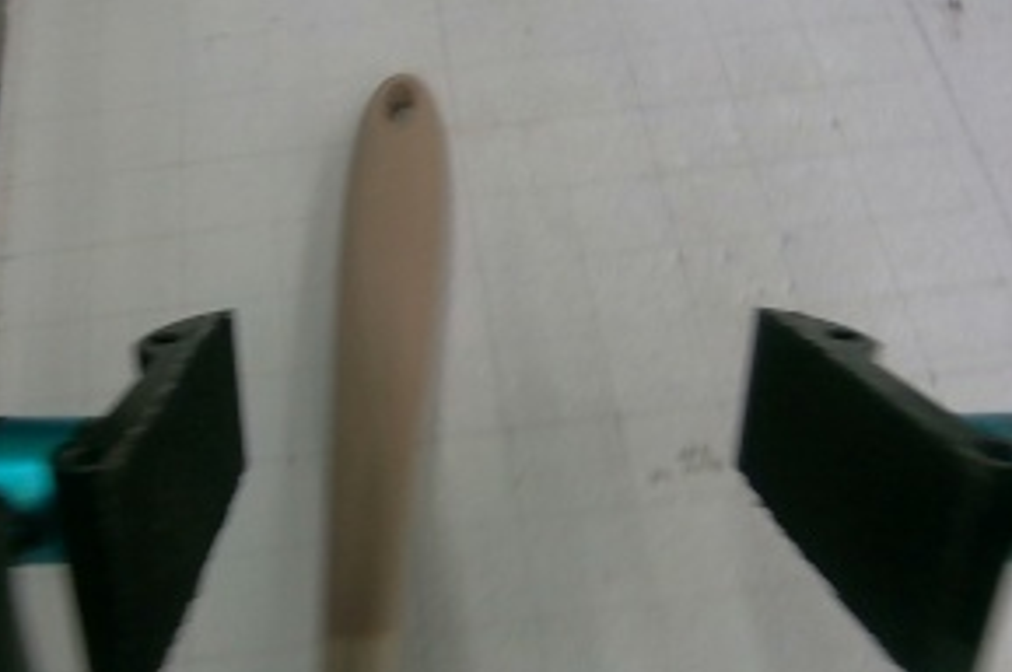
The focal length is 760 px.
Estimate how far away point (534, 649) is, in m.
0.150
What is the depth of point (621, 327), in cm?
17.3
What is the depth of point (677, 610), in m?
0.151
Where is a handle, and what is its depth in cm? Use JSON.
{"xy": [393, 222], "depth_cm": 17.9}
